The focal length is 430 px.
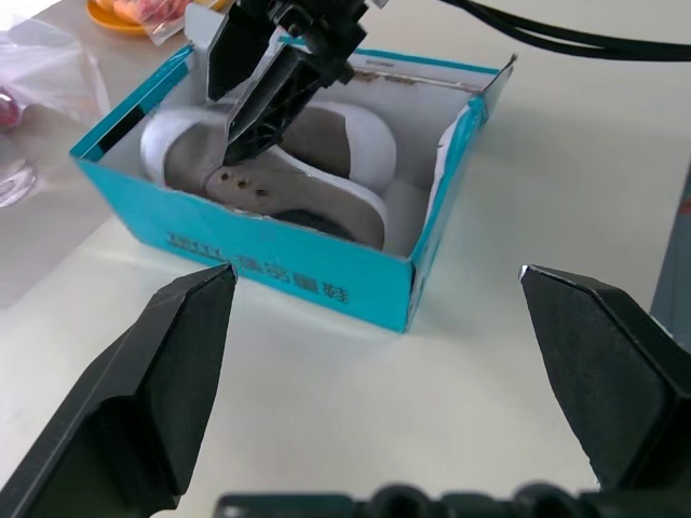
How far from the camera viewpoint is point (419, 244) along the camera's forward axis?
0.20 m

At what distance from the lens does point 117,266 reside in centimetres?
31.6

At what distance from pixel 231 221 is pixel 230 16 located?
119 mm

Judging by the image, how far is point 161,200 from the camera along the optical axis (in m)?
0.24

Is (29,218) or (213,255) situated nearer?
(213,255)

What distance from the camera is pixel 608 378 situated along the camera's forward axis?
7.0cm

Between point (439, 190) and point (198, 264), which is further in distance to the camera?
point (198, 264)

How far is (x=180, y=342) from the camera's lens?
70 mm

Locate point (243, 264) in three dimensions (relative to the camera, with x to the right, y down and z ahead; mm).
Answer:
(-63, 3, 267)

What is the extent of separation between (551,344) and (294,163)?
19.3cm

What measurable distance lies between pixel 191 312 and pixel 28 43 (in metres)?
0.49

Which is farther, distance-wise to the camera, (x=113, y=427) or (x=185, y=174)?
(x=185, y=174)

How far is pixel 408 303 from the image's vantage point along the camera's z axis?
0.22m

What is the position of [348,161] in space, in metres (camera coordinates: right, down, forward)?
(0.002, -0.060, 0.255)

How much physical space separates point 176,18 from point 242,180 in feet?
1.07

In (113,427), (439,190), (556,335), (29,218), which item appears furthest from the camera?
(29,218)

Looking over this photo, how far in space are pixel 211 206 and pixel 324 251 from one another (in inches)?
2.61

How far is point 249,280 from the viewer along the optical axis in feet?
0.92

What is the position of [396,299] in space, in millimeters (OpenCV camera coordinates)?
(27, 20, 218)

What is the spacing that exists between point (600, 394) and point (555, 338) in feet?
0.06

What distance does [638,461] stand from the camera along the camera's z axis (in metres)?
0.06

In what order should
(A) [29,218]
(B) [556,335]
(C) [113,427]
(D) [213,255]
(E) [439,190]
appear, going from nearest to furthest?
(C) [113,427] < (B) [556,335] < (E) [439,190] < (D) [213,255] < (A) [29,218]

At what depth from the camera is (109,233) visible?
33.4cm
